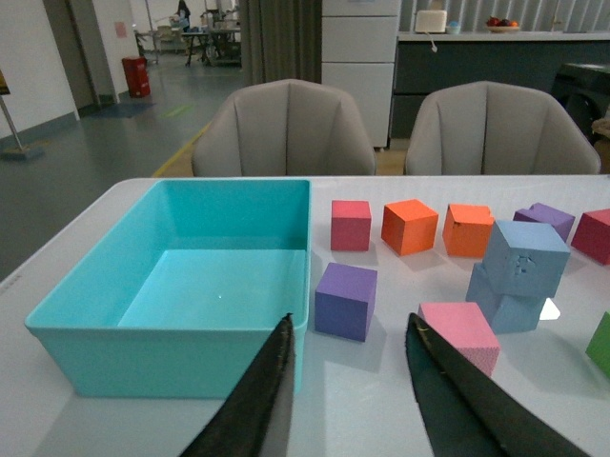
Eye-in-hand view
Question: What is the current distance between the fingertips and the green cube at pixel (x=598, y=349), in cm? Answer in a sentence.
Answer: From the end effector fingertips to the green cube at pixel (x=598, y=349) it is 43.1 cm.

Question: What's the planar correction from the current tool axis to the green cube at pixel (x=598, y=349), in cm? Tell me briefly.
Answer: Go 29.9 cm right and 23.4 cm down.

